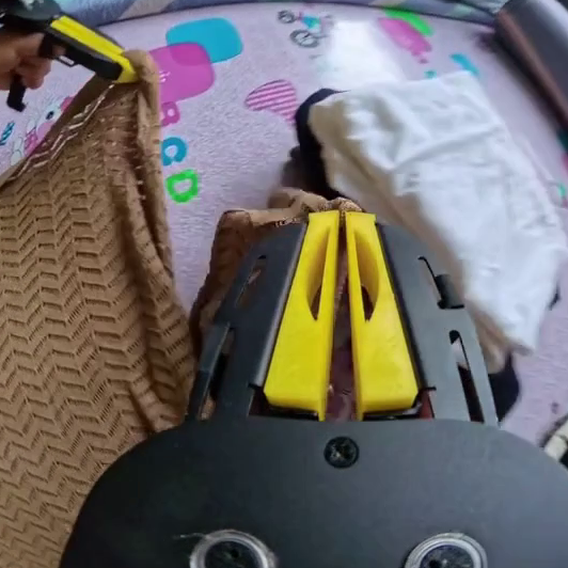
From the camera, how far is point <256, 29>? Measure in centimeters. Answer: That's 44.2 cm.
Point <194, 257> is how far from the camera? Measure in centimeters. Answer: About 35.2 cm.
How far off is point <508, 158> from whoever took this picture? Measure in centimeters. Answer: Its depth is about 27.8 cm.
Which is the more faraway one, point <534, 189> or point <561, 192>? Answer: Probably point <561, 192>.
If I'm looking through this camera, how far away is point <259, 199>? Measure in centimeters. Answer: Roughly 37.8 cm.
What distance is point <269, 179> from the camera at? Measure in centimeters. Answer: Roughly 38.4 cm from the viewpoint.
